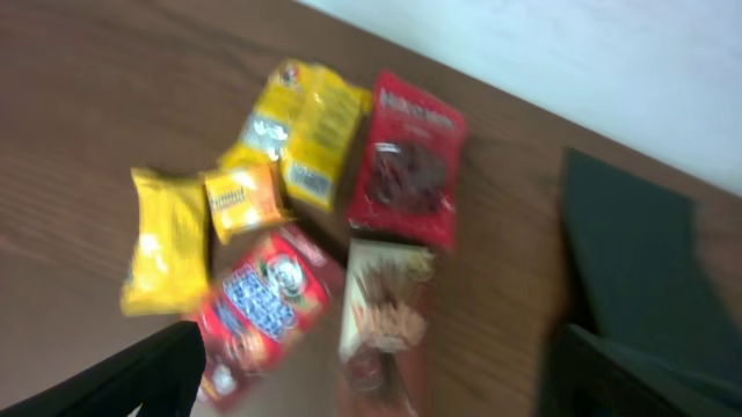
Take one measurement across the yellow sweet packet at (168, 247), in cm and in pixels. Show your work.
Real size ≈ 11.4 cm
Opposite edges: (163, 313), (174, 179)
Apparent size = √((174 - 163)² + (313 - 179)²) = 134 px
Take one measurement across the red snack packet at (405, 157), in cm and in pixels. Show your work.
Real size ≈ 9.5 cm
Opposite edges: (366, 149), (457, 168)
Apparent size = √((457 - 366)² + (168 - 149)²) = 93 px
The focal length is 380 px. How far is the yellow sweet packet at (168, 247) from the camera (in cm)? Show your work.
Depth = focal length × real size / apparent size = 380 × 11.4 / 134 = 32.3 cm
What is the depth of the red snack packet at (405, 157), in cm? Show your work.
Depth = focal length × real size / apparent size = 380 × 9.5 / 93 = 38.8 cm
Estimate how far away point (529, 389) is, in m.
0.371
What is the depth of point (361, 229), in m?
0.377
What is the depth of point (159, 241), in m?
0.305
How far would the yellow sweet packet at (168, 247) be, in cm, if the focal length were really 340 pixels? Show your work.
Depth = focal length × real size / apparent size = 340 × 11.4 / 134 = 28.9 cm
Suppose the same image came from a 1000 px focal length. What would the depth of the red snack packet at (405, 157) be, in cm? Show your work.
Depth = focal length × real size / apparent size = 1000 × 9.5 / 93 = 102.2 cm
